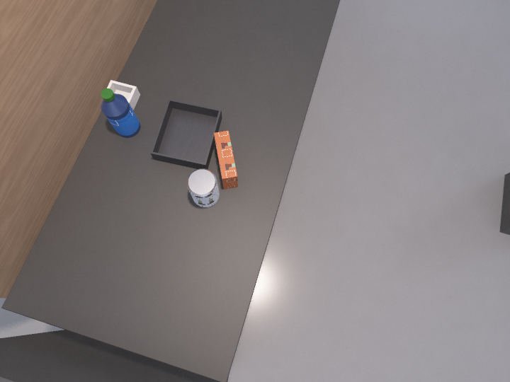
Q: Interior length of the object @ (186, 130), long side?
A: 6.5 inches
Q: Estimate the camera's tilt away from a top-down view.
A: 18°
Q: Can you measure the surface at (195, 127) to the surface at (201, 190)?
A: 10.0 inches
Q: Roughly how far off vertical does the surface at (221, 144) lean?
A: 90°
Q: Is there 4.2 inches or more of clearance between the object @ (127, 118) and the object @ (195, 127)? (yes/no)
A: No
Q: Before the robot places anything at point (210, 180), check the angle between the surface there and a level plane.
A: 0°
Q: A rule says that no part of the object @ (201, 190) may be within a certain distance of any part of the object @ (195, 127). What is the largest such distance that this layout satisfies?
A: 1.3 inches
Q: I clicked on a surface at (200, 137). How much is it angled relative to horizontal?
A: 0°
